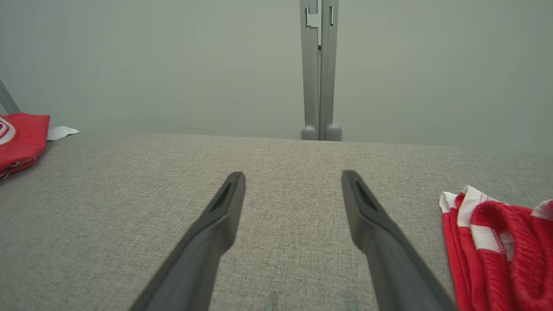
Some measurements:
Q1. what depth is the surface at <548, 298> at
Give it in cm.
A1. 10.0 cm

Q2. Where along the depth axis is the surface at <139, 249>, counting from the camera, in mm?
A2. 176 mm

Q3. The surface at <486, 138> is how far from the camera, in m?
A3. 0.517 m

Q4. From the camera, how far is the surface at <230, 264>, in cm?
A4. 16.1 cm

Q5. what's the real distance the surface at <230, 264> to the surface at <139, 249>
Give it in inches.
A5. 2.8 in

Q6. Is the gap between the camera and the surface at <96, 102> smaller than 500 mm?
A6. no

